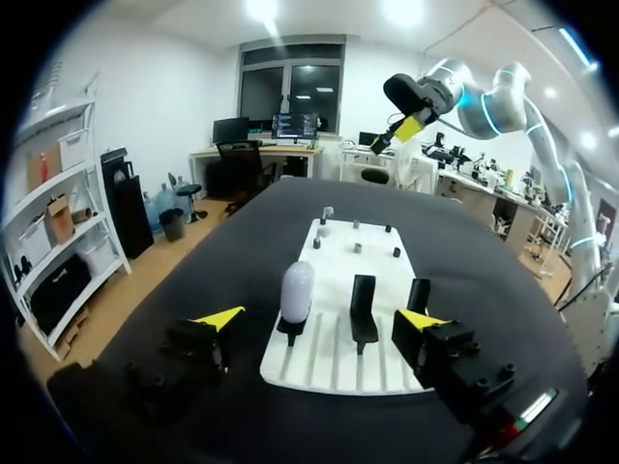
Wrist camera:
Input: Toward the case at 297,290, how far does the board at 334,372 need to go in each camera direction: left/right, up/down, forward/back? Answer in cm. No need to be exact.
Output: Left 3 centimetres, then up 7 centimetres, then forward 2 centimetres.
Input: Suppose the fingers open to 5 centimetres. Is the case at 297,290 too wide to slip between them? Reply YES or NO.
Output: NO.
